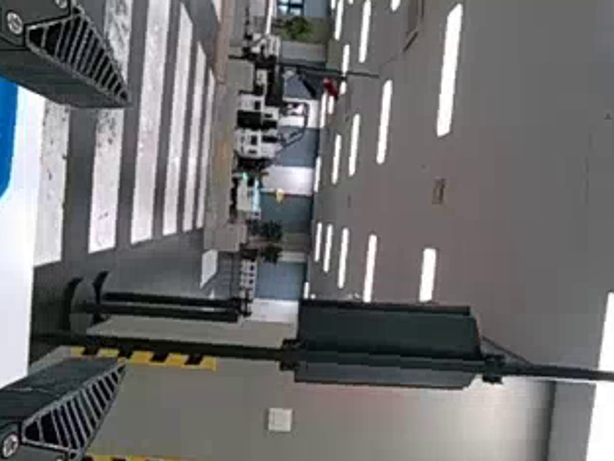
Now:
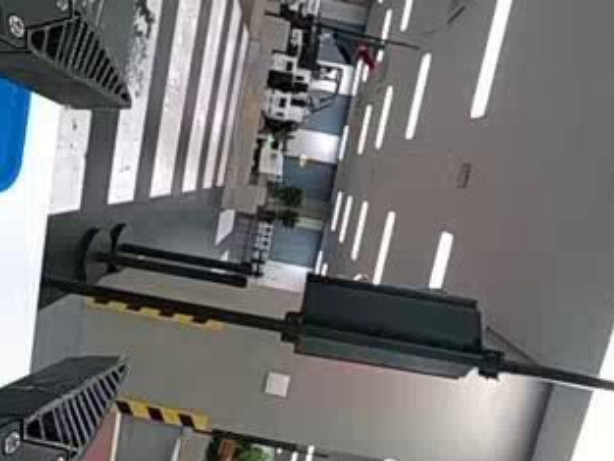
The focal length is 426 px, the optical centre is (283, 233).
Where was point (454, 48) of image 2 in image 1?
[412, 73]
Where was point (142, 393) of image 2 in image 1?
[140, 448]
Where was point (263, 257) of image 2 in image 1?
[250, 296]
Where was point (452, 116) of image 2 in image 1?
[419, 137]
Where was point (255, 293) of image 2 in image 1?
[248, 327]
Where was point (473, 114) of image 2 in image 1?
[439, 132]
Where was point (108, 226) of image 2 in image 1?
[91, 275]
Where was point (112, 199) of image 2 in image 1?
[94, 247]
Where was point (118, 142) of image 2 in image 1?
[95, 189]
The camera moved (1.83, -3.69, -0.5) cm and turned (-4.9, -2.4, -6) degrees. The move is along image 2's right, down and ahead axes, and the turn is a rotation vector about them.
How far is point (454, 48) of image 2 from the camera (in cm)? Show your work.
Same point in image 1: (412, 73)
Lens distortion: small
Without the rotation = (412, 73) rotated by (4.9, 2.4, 6) degrees = (456, 44)
Parallax in y = 44 - 48 = -4 px, too small to triangulate
Depth ≈ 503.3 cm
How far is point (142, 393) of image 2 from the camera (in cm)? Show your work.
Same point in image 1: (140, 448)
Lens distortion: small
Without the rotation = (140, 448) rotated by (4.9, 2.4, 6) degrees = (146, 387)
Parallax in y = 387 - 393 = -6 px, too small to triangulate
Depth ≈ 231.2 cm
